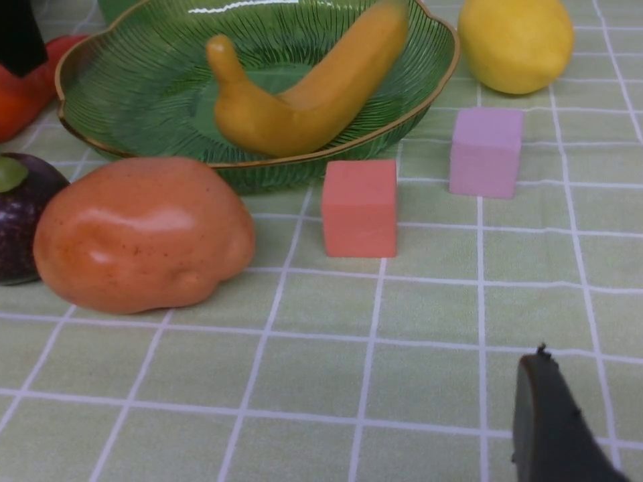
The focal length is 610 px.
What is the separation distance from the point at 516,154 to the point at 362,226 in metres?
0.089

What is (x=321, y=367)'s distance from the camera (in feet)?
0.840

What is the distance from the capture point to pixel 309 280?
0.295 m

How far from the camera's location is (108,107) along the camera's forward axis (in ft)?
1.350

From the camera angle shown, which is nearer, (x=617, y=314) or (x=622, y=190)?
(x=617, y=314)

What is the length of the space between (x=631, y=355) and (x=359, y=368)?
11.2 cm

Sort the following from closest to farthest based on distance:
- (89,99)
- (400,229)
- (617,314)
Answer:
(617,314) → (400,229) → (89,99)

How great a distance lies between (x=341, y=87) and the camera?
374 millimetres

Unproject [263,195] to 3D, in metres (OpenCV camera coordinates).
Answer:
(-0.033, -0.026, 0.349)

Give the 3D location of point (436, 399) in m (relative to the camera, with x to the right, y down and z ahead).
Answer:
(0.046, 0.063, 0.238)

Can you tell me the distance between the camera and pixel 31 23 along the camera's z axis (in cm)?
34.2

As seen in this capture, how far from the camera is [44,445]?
9.67 inches

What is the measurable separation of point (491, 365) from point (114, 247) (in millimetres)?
164

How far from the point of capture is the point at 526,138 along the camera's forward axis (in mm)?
365

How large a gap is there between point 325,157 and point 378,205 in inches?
2.47

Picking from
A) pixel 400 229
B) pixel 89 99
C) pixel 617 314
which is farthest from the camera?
pixel 89 99

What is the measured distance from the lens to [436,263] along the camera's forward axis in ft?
0.962

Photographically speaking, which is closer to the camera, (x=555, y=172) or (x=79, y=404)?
(x=79, y=404)

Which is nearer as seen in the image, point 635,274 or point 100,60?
point 635,274

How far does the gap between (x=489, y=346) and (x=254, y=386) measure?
10.0 cm

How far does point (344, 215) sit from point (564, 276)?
0.107 m

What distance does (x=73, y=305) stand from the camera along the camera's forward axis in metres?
0.301

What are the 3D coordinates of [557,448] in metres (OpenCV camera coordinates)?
(0.032, 0.028, 0.080)
